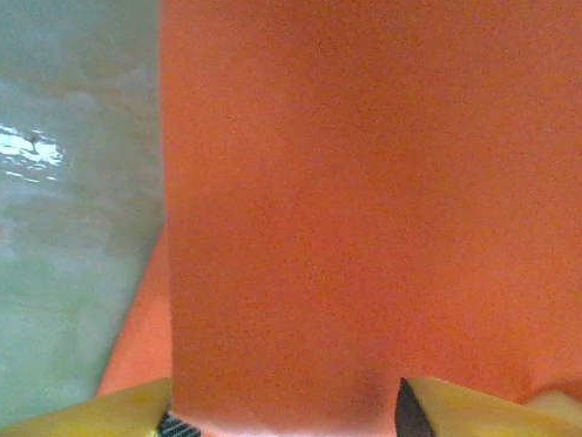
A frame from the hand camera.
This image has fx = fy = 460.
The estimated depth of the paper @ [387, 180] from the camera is 4.2 in.
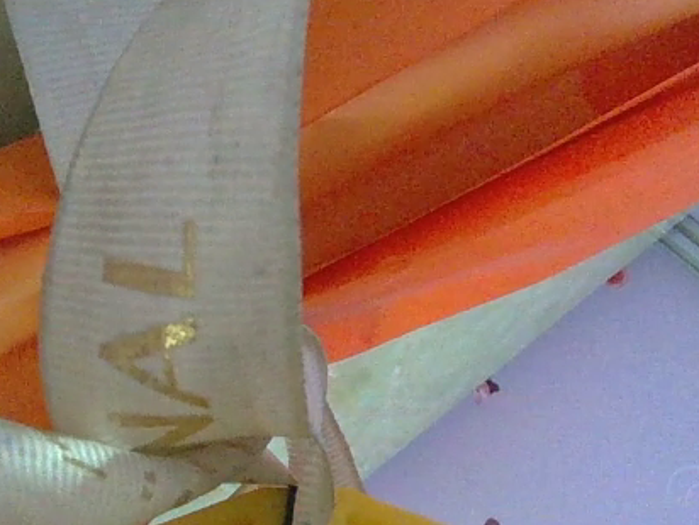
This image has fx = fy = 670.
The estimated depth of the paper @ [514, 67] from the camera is 5.0 in.
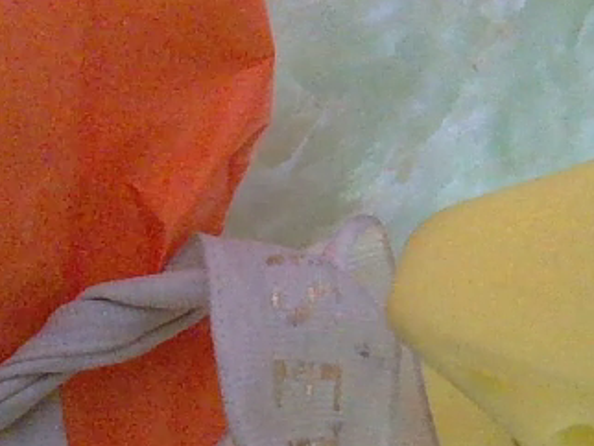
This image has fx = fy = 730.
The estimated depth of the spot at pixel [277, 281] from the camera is 4.2 in.
